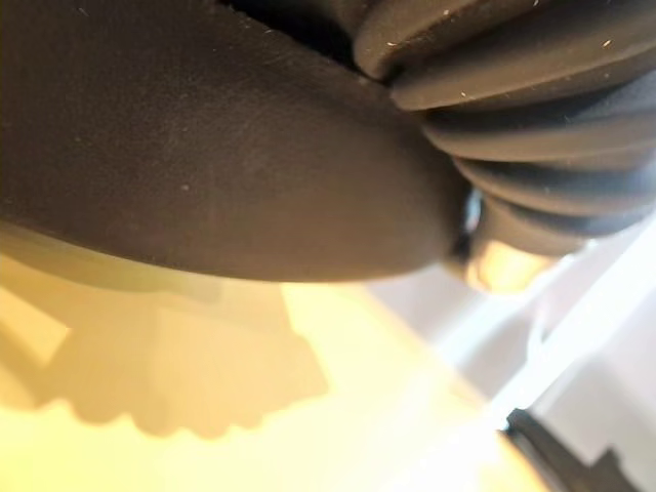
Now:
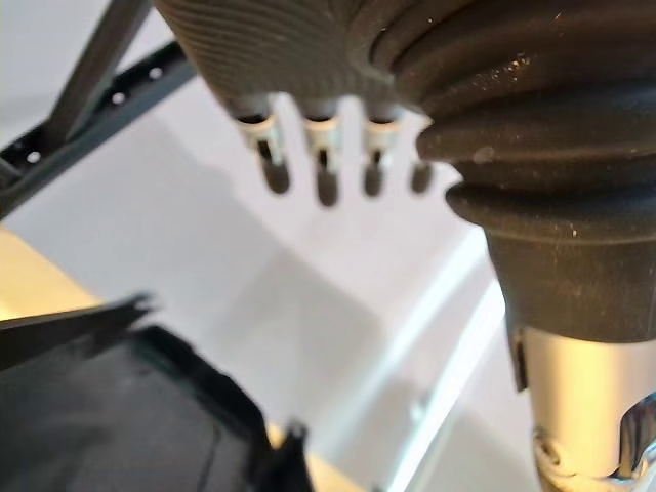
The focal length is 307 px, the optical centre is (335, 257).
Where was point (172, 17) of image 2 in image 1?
moved
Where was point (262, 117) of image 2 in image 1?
on the gripper
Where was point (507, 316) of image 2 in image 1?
on the gripper
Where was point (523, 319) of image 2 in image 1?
on the gripper
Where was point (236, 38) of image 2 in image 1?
moved
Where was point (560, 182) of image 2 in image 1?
on the gripper
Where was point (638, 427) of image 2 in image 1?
on the gripper
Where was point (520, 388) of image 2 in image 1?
on the gripper
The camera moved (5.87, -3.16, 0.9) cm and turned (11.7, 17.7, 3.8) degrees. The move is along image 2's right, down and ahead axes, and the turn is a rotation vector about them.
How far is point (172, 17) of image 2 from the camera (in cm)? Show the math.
Match in image 1: it moved, so can't triangulate
Depth: about 7.3 cm
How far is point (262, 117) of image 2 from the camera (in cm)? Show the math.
Match in image 1: it moves with the camera, so can't triangulate
Depth: about 11.3 cm
